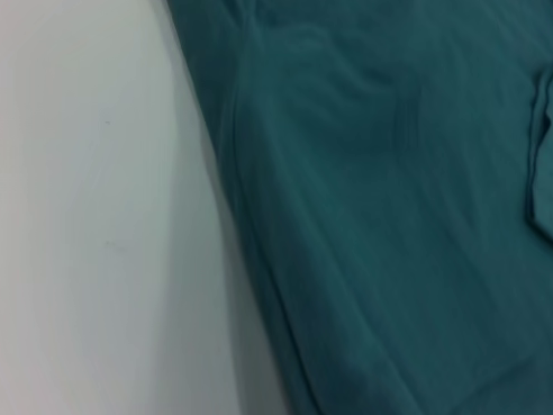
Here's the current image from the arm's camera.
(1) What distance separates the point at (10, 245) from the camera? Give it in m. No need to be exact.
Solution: Estimated at 0.19 m.
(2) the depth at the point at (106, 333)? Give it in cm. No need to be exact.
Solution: Depth: 20 cm.
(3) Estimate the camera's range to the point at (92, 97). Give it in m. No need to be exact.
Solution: Approximately 0.23 m.
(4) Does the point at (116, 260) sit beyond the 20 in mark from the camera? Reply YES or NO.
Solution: NO.
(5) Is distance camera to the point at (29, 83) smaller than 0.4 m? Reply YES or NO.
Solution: YES.
